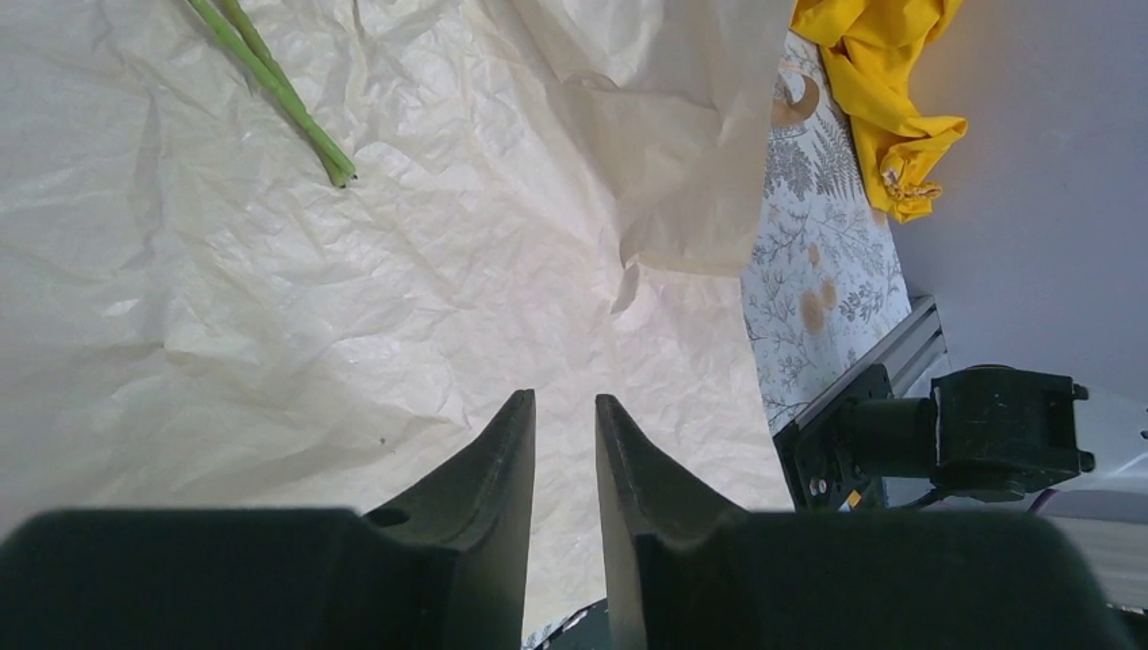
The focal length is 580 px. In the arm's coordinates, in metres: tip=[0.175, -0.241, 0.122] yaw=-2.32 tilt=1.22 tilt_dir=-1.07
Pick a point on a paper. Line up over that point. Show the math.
Paper: at (276, 331)
Spot straight below the gripper: (386, 425)
Offset right in the image ~ -0.044 m
Offset up in the image ~ 0.033 m
Image right, in the arm's axes = (cos(yaw), sin(yaw)) = (cos(-2.32), sin(-2.32)) = (-0.681, -0.732)
Image up, in the arm's axes = (-sin(yaw), cos(yaw)) = (0.732, -0.681)
Move = offset right * image right + offset up * image up = -0.044 * (-0.681, -0.732) + 0.033 * (0.732, -0.681) = (0.054, 0.010) m
Target = tip + move = (0.175, -0.241) + (0.054, 0.010) = (0.229, -0.231) m
Distance to move = sqrt(0.054**2 + 0.010**2) = 0.055 m
Lined up already (within 0.02 m)? 0.055 >= 0.02, so no
